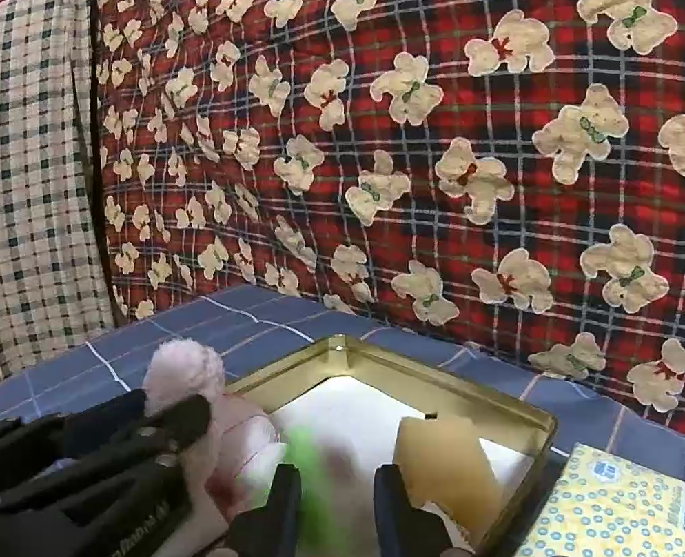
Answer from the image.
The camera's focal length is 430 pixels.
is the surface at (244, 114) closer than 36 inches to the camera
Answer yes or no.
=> yes
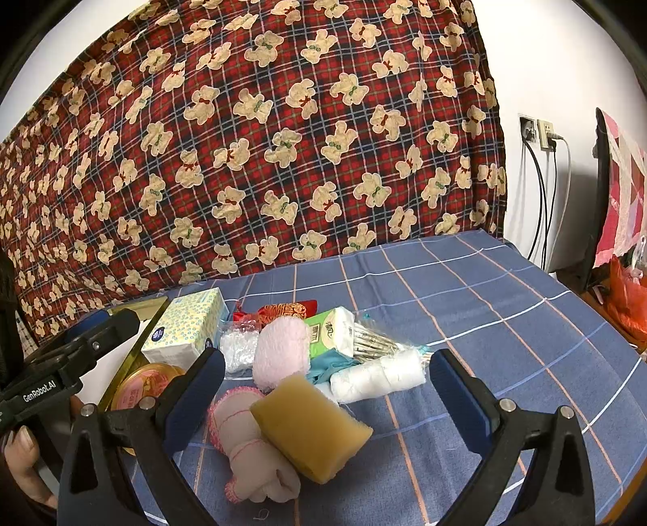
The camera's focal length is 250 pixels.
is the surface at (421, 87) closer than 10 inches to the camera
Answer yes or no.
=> no
